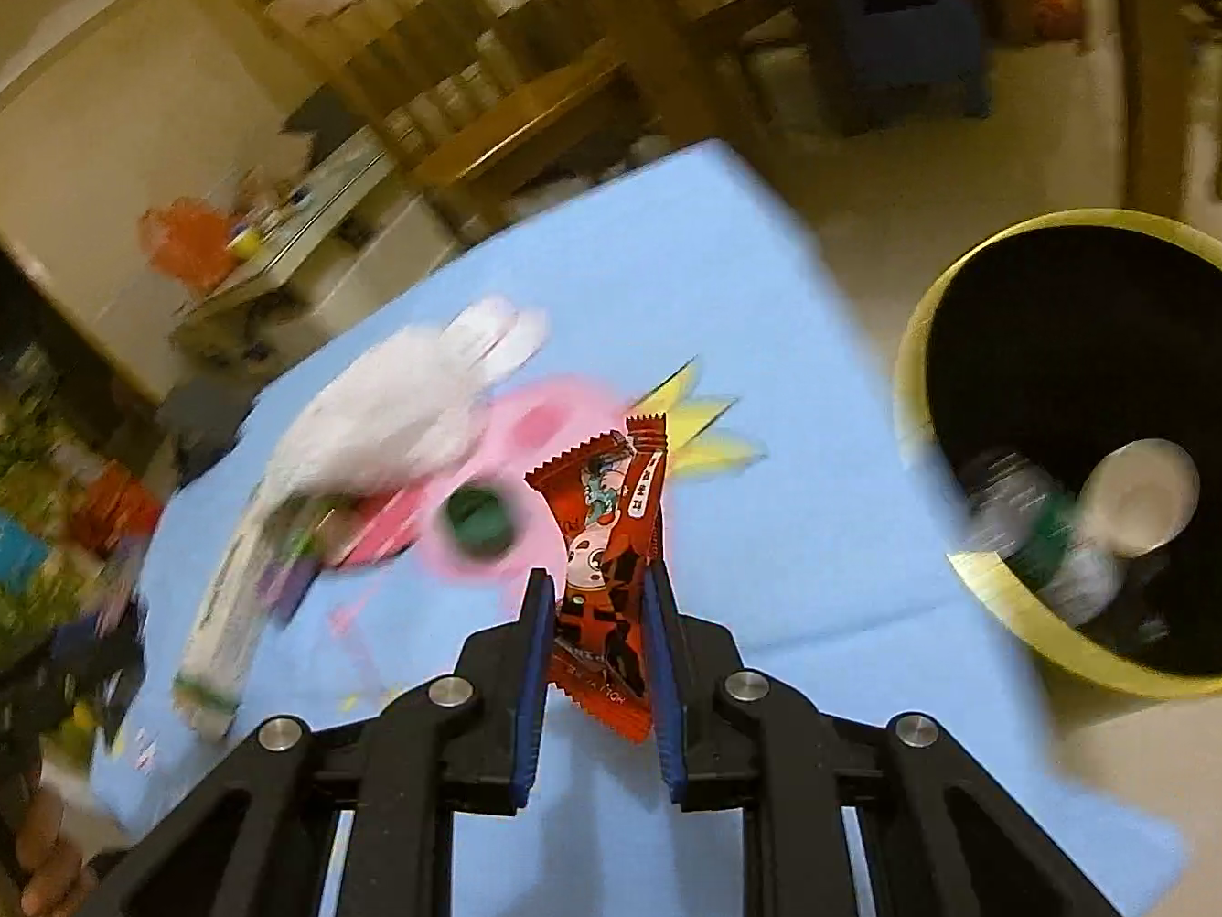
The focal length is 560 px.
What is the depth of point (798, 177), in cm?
112.4
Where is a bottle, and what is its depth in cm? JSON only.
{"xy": [1034, 526], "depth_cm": 24.0}
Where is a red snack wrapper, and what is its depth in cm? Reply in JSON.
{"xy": [613, 544], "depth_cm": 11.3}
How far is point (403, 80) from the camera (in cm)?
95.1
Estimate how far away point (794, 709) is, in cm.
7.0
